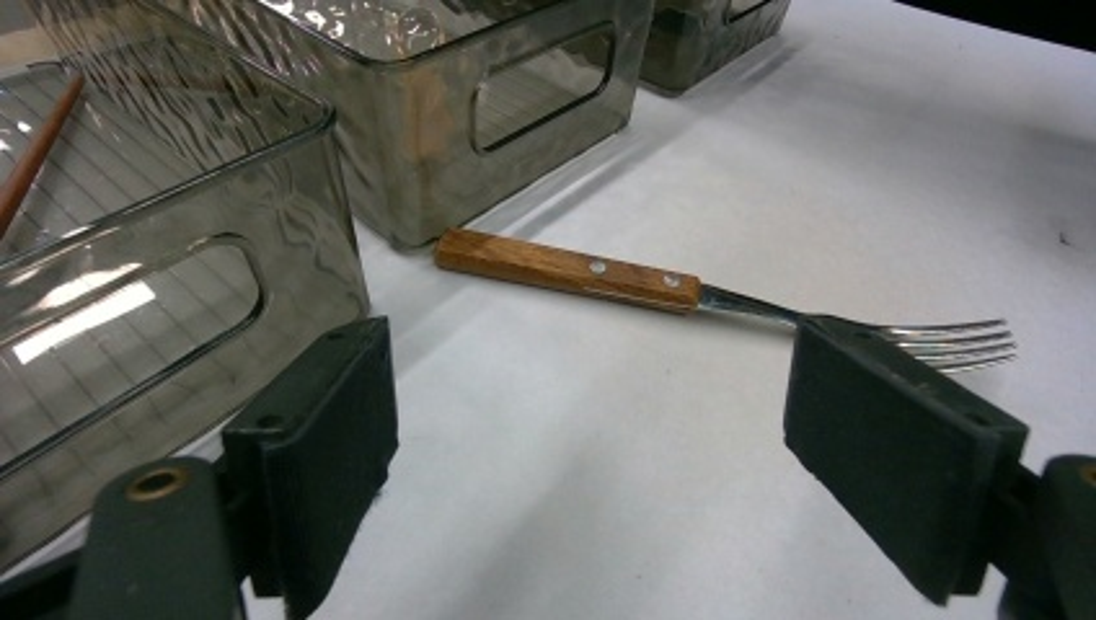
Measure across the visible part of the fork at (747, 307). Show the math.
True span ≈ 22.0 cm
Endpoints: (434, 254), (1013, 353)
Span in the image = √((1013 - 434)² + (353 - 254)²) = 587 px
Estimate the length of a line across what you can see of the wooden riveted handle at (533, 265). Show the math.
True span ≈ 9.7 cm
Endpoints: (438, 246), (699, 298)
Span in the image = √((699 - 438)² + (298 - 246)²) = 266 px
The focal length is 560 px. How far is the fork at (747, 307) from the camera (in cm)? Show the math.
Distance = focal length × true span / span in the image = 560 × 22.0 / 587 = 21.0 cm
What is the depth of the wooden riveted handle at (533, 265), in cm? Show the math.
Distance = focal length × true span / span in the image = 560 × 9.7 / 266 = 20.4 cm
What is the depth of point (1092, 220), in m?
0.27
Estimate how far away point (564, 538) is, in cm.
15.1
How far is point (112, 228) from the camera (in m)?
0.11
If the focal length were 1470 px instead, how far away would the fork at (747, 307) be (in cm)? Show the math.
Distance = focal length × true span / span in the image = 1470 × 22.0 / 587 = 55.1 cm
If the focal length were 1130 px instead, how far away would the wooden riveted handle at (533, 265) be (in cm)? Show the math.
Distance = focal length × true span / span in the image = 1130 × 9.7 / 266 = 41.2 cm
